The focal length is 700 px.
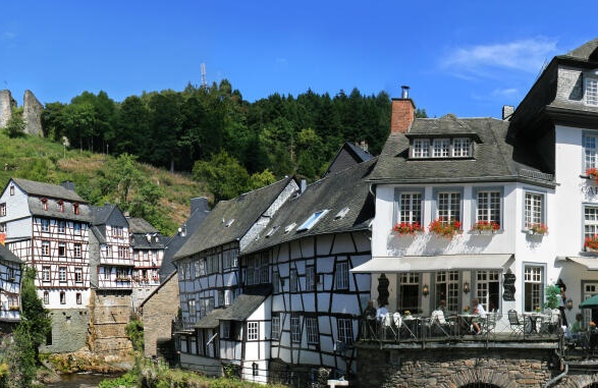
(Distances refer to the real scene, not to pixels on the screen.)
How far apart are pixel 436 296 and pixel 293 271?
732cm

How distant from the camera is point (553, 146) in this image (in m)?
22.8

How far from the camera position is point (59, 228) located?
2042 inches

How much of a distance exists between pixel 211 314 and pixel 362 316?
511 inches

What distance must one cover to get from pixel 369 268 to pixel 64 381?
85.8 ft

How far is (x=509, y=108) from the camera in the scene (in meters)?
28.0

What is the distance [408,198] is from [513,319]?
17.3 feet

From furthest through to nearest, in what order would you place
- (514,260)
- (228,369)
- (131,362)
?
(131,362) → (228,369) → (514,260)

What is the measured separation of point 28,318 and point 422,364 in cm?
3117

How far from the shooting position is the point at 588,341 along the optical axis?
18838mm

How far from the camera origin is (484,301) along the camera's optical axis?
2143 cm

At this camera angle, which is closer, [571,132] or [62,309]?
[571,132]

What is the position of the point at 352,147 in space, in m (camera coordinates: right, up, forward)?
(2.72, 2.35, 35.38)

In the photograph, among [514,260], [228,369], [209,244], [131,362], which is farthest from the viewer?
[131,362]

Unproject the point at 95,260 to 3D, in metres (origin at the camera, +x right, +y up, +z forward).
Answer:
(-15.68, -5.11, 53.34)

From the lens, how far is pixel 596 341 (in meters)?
18.8

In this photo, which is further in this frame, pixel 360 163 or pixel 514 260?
pixel 360 163

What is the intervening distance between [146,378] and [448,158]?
19.7 metres

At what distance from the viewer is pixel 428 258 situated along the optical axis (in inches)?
858

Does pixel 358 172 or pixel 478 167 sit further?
pixel 358 172

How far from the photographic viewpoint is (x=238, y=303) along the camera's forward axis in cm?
3032

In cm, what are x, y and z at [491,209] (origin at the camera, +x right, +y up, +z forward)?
(604, -49, 2187)

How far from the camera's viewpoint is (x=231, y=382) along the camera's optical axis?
2643cm
